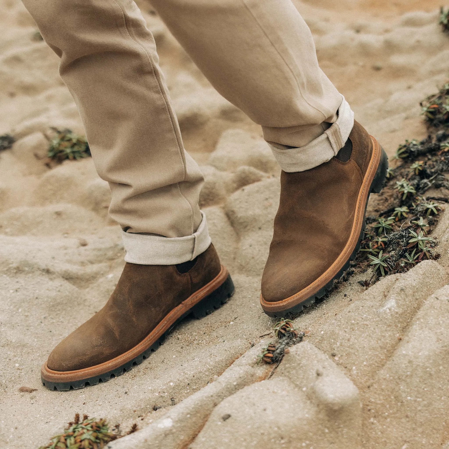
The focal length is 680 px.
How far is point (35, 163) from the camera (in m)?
1.44
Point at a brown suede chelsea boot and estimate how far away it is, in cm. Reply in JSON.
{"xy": [321, 224], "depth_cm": 91.5}
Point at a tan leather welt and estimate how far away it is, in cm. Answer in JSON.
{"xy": [143, 343], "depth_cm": 94.2}
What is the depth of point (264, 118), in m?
0.83
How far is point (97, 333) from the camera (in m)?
0.93
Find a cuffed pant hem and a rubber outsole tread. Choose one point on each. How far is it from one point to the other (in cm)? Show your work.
Cuffed pant hem: pixel (165, 247), depth ≈ 93.1 cm
Rubber outsole tread: pixel (195, 311), depth ≈ 100.0 cm
Gap in the image plane ≈ 10.5 cm
Depth gap = 100.0 − 93.1 = 6.9 cm
Distance = √(gap in the image plane² + depth gap²) = √(10.5² + 6.9²) = 12.6 cm
